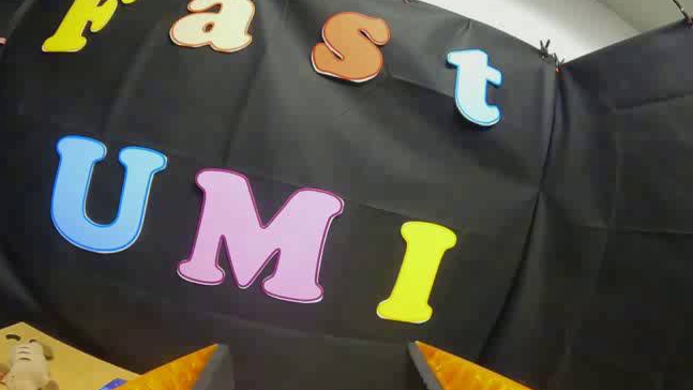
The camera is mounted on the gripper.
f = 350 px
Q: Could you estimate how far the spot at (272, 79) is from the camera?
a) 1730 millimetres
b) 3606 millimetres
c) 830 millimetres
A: c
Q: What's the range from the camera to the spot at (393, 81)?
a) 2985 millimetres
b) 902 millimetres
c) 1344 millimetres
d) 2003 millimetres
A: b
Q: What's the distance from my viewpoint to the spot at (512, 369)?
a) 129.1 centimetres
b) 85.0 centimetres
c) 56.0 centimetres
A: b
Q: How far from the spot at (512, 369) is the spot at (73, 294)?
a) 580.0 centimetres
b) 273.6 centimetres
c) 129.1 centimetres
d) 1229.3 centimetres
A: c
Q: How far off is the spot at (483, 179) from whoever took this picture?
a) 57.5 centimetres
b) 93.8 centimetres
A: b
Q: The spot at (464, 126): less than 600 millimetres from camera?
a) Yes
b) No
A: b
